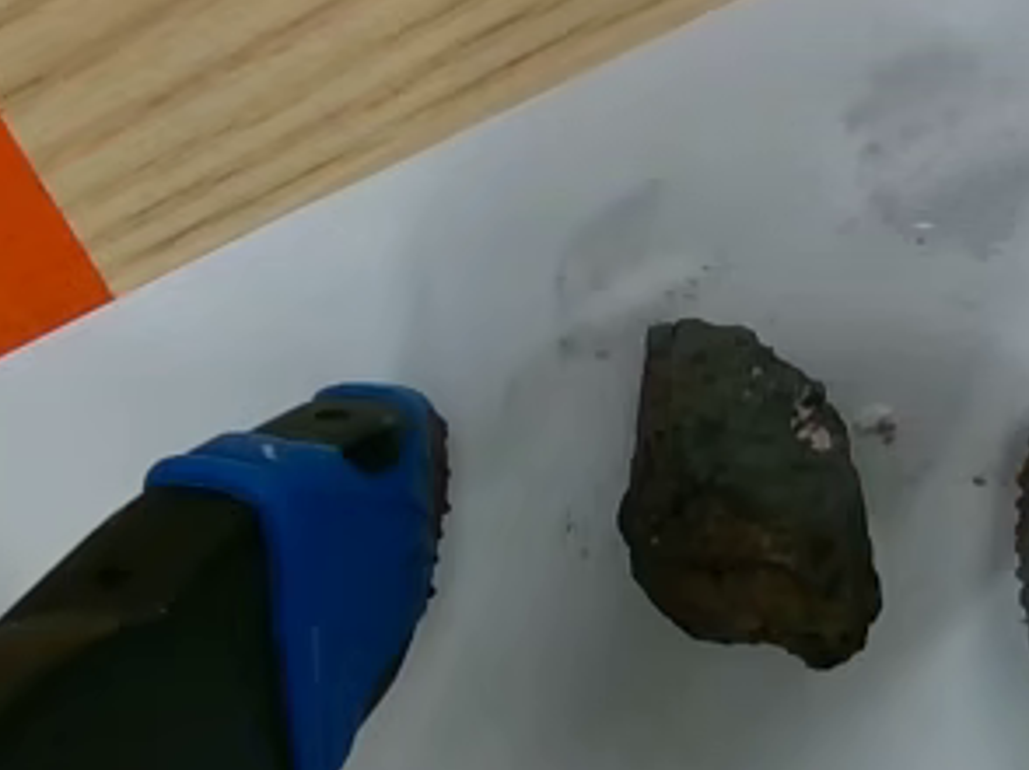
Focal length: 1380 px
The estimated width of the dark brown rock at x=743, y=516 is 1.9 cm.
